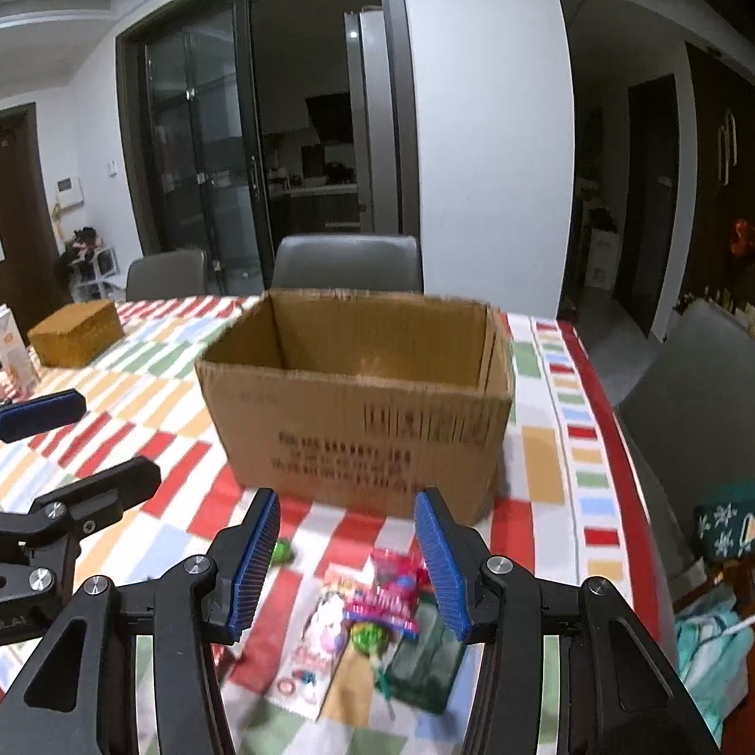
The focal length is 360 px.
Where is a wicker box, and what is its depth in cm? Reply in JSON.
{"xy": [74, 340], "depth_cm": 57.6}
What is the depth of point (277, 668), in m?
0.206
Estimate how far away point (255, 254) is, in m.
1.696
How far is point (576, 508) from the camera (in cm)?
29.0
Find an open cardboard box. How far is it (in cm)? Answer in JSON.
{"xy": [359, 406], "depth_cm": 23.4}
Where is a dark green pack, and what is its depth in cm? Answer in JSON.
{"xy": [423, 656], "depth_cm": 20.1}
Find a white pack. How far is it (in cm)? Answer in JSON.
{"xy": [318, 645], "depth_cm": 21.3}
